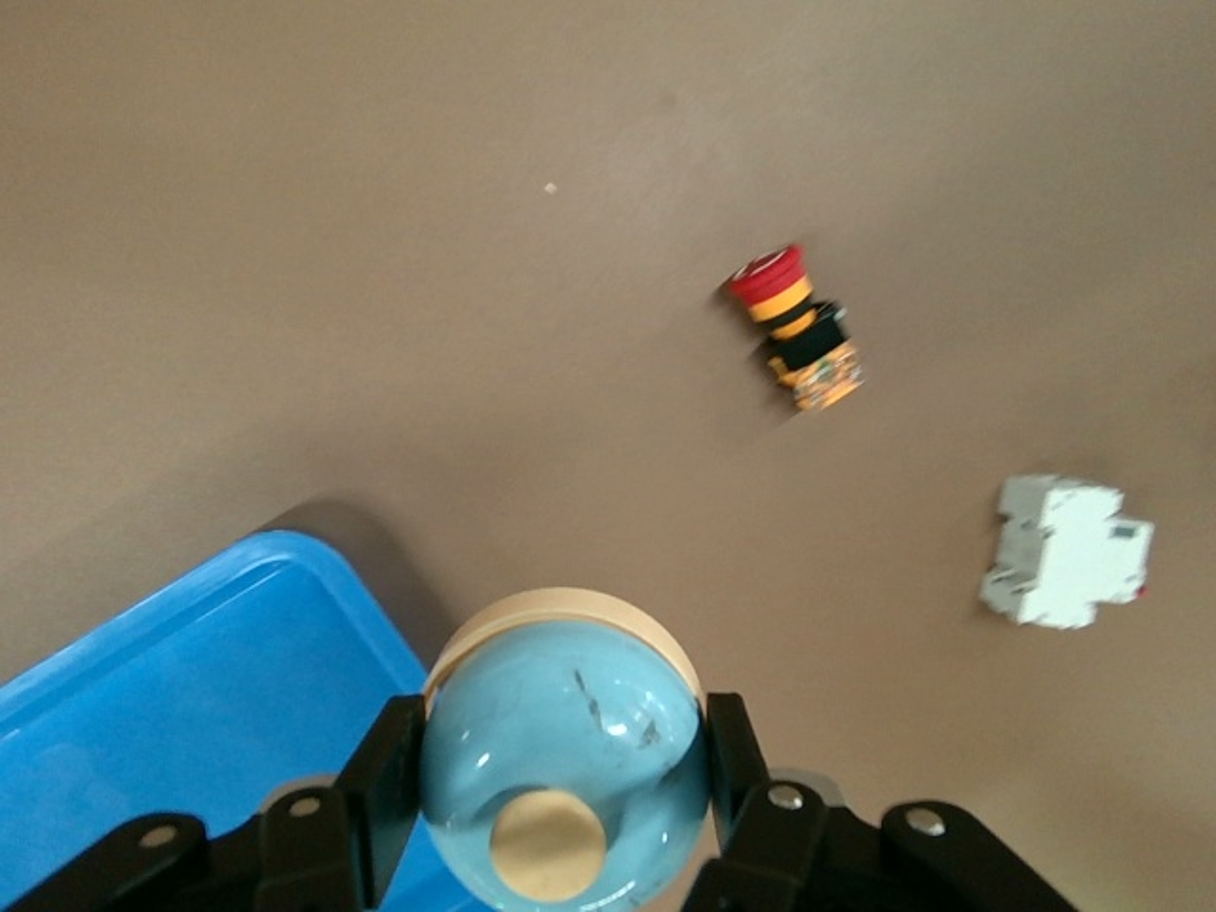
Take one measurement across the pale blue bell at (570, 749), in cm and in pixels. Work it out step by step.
Actual size ≈ 5.4 cm
Edges: (422, 749), (705, 749)
Size in pixels = 705 - 422 = 283 px
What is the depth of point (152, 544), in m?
0.360
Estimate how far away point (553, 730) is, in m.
0.129
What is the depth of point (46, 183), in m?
0.326
